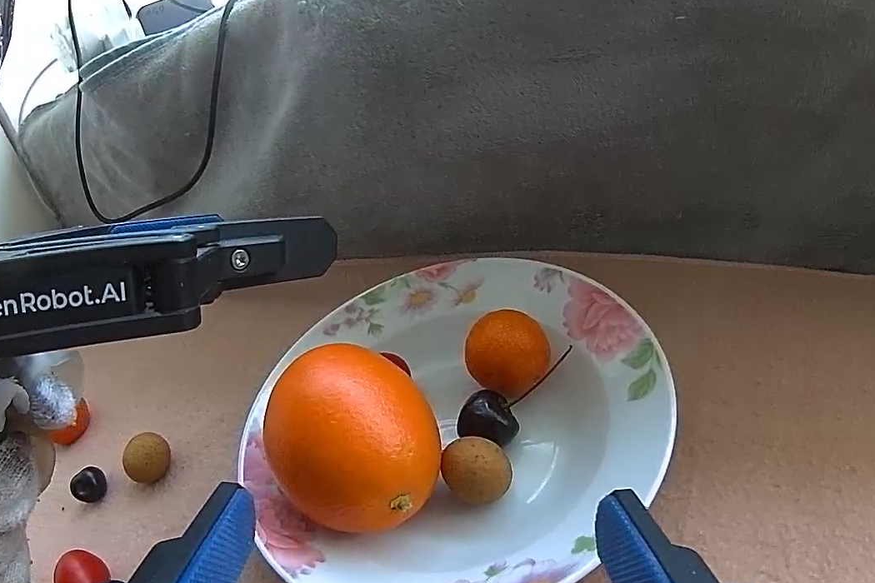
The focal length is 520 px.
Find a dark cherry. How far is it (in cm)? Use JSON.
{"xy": [489, 419], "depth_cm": 20.1}
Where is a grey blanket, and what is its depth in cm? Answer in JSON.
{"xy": [720, 84], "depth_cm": 16.5}
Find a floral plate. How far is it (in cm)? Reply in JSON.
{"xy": [600, 426], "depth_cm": 19.0}
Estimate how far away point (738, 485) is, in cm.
16.7
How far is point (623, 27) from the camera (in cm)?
16.4
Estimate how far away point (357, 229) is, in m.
0.281
